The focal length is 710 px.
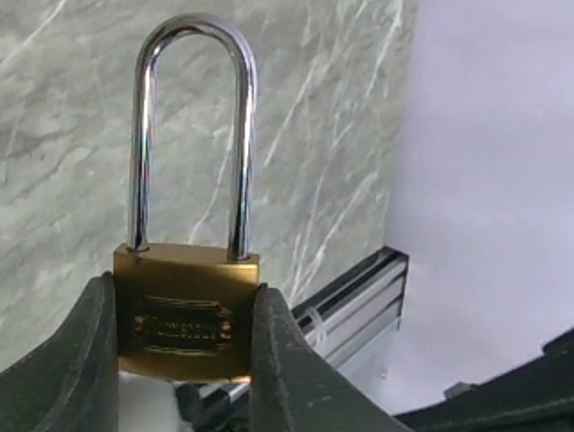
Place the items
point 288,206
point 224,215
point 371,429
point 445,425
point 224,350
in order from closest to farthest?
1. point 371,429
2. point 224,350
3. point 445,425
4. point 224,215
5. point 288,206

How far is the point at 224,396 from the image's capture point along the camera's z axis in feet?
1.72

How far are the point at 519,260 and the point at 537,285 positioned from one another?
0.03 metres

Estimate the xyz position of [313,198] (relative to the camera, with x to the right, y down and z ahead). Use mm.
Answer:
(19, -13, 542)

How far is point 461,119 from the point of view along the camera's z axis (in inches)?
25.02

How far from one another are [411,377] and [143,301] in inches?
26.57

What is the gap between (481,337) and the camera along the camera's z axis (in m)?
0.71

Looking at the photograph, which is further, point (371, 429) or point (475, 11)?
point (475, 11)

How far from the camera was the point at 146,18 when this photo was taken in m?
0.35

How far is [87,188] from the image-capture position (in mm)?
350

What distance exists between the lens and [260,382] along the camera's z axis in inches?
3.95

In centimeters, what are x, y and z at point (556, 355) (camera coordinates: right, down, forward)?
(7.6, 3.9, 20.5)

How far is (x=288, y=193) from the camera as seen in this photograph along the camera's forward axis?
50.8cm

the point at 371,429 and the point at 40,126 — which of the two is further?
the point at 40,126

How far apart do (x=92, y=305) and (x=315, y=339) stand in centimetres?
50.8

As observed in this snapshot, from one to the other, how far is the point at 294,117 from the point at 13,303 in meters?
0.23

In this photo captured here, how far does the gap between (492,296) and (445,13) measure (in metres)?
0.27

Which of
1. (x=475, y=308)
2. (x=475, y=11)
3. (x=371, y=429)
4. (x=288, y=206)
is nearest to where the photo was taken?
(x=371, y=429)

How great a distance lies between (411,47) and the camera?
1.941 feet

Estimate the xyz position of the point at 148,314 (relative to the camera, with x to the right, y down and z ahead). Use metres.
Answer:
(-0.028, 0.020, 0.140)

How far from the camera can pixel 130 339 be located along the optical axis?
119mm

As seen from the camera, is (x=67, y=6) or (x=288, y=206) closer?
(x=67, y=6)
